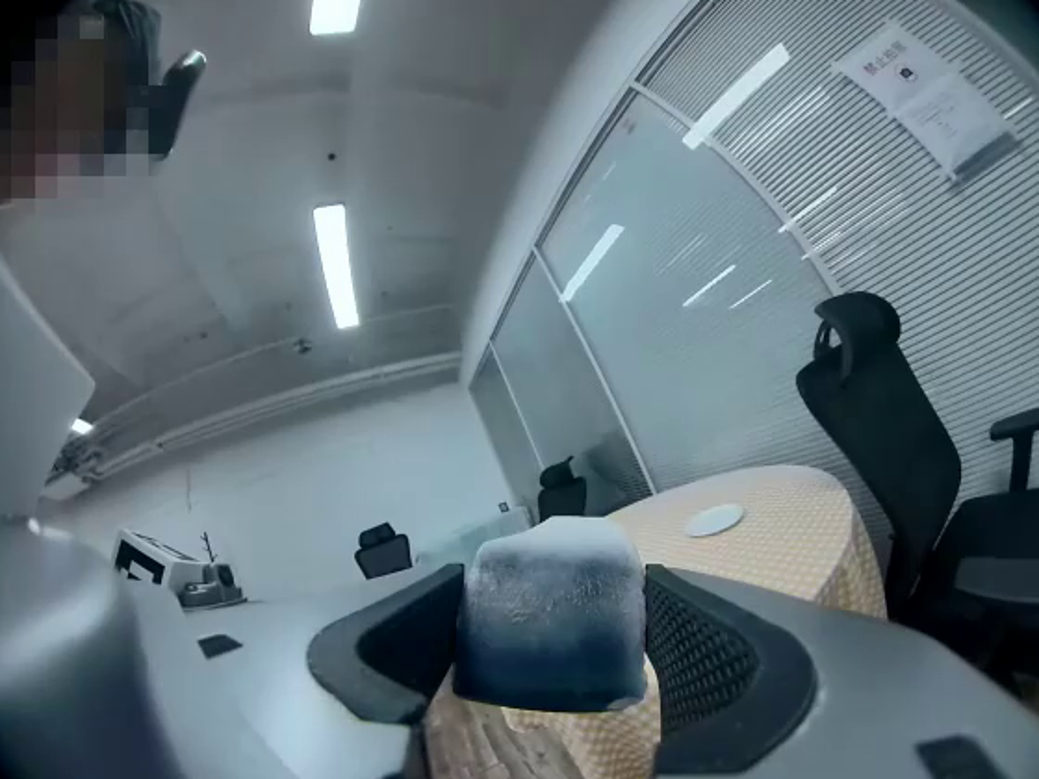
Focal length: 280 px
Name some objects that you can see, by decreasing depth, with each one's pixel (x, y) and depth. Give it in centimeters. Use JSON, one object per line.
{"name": "black office chair", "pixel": [383, 551], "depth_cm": 211.6}
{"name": "black office chair", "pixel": [563, 492], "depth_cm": 172.4}
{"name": "white round plate", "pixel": [715, 520], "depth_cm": 62.0}

